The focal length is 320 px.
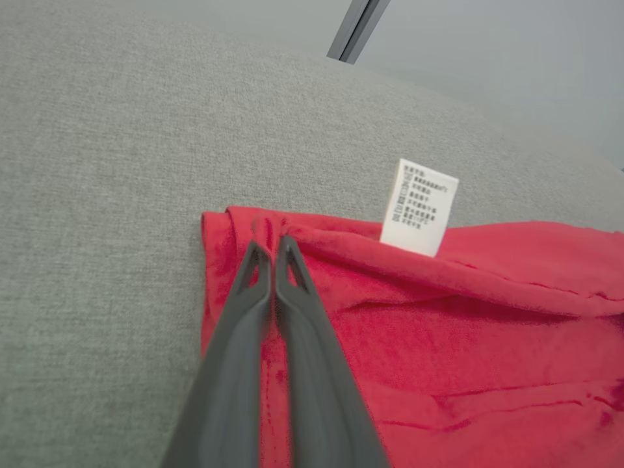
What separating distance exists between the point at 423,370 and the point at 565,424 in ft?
0.26

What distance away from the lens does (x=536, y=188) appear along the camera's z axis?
30.3 cm

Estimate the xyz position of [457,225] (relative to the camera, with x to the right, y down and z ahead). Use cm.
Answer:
(9.4, -0.5, 21.8)

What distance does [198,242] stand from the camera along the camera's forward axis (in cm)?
13.8

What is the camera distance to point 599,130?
910 millimetres

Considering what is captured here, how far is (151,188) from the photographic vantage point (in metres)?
0.14

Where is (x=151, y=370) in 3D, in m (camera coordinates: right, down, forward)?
(-0.056, 0.048, 0.107)

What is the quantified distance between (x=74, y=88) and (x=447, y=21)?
2.151 ft

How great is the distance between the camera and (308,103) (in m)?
0.24

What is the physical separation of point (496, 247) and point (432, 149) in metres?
0.11

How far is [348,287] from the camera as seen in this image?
0.14 meters

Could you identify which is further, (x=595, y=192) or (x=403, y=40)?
(x=403, y=40)

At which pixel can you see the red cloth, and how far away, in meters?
(483, 337), 0.170 meters

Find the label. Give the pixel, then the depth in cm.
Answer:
(418, 208), 12.5 cm

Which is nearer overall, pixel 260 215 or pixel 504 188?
pixel 260 215

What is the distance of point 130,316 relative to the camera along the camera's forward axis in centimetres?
11.2

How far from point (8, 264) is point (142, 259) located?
0.151 feet

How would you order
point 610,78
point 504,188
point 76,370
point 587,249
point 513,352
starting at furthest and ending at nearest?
point 610,78 > point 504,188 > point 587,249 > point 513,352 > point 76,370

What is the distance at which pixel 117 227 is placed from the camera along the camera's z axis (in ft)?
0.42
